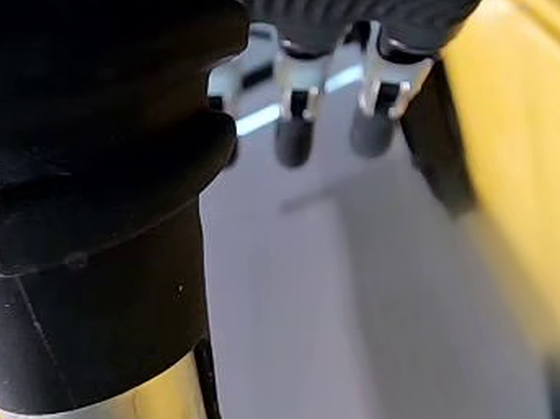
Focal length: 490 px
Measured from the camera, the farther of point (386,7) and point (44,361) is point (386,7).
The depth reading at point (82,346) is 2.8 in.
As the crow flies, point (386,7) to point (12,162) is 3.1 in.
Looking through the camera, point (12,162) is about 2.1 in away.
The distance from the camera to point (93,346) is 2.8 in.
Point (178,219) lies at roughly 2.8 in from the camera.
